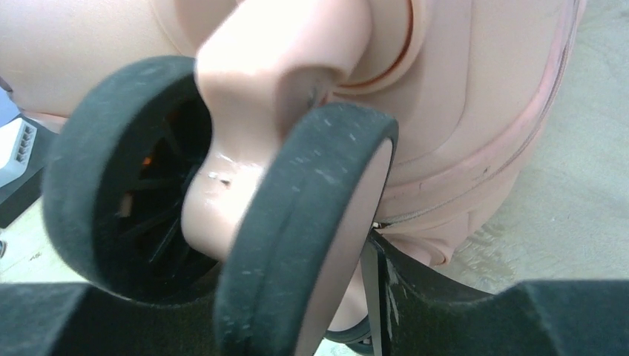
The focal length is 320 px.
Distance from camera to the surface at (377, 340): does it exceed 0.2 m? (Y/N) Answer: N
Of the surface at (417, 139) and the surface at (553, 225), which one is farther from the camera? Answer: the surface at (553, 225)
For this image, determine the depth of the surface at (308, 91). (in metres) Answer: 0.071 m
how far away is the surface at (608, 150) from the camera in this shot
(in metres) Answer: 0.224 m
